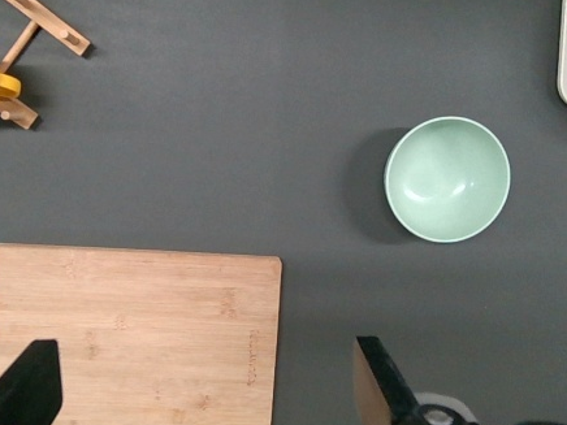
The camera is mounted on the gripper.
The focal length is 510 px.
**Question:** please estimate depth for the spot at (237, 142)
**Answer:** about 57.3 cm

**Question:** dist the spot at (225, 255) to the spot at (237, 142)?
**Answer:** about 13.0 cm

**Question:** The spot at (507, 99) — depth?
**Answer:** about 60.2 cm

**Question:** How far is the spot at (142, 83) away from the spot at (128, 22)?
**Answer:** about 6.9 cm

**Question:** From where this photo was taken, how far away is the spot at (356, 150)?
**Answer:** about 59.1 cm

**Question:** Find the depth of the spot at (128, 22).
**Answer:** about 53.8 cm

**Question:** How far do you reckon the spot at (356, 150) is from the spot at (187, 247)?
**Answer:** about 22.7 cm

